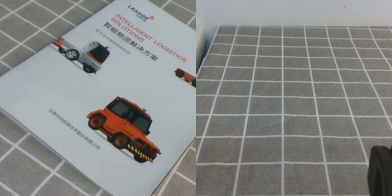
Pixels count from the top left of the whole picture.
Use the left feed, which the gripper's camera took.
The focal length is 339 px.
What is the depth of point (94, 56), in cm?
44.2
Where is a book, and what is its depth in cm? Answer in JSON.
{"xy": [121, 94], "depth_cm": 41.3}
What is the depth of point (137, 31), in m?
0.488
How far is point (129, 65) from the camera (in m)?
0.444
